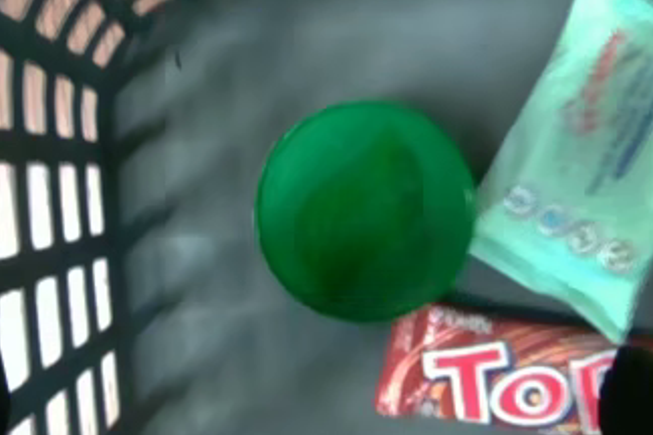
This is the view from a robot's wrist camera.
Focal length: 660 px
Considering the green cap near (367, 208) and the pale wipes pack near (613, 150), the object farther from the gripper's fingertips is the pale wipes pack.
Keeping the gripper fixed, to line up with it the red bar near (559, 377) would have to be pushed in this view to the left.
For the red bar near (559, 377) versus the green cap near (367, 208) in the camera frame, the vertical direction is down.
